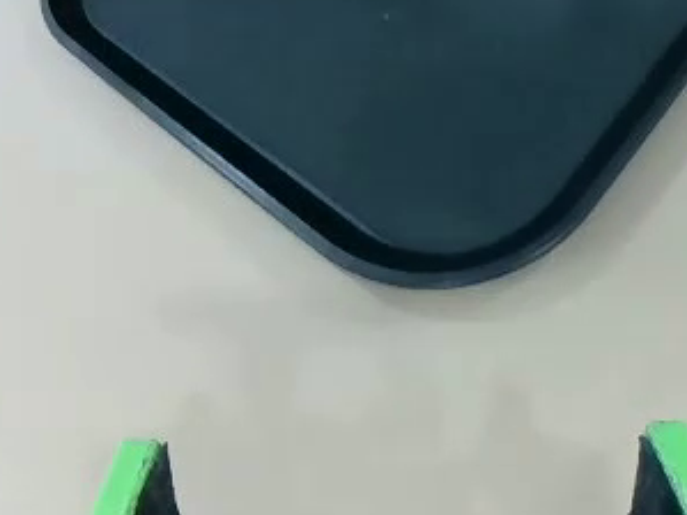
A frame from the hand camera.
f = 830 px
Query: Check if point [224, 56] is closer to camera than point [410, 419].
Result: No.
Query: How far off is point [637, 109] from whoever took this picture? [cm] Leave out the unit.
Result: 25.3
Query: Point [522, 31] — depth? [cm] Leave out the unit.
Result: 27.8
